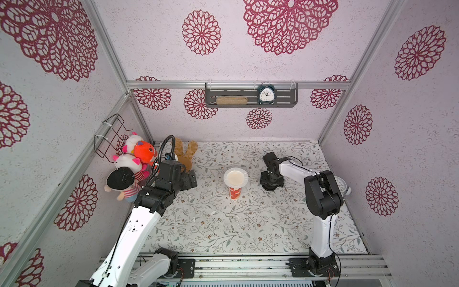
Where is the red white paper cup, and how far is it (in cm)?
(235, 194), 89.9 cm
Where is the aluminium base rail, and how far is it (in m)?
(351, 267), 0.772 m
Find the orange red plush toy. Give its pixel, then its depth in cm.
(142, 149), 88.8 cm
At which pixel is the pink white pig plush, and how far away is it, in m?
(139, 169), 0.889 m
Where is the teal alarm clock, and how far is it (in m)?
(266, 94), 0.914 m
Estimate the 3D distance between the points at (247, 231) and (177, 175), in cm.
49.6
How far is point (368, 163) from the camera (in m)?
0.87
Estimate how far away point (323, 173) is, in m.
0.58
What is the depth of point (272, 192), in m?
0.99
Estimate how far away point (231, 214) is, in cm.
91.3
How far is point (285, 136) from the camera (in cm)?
126.4
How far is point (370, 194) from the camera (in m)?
0.86
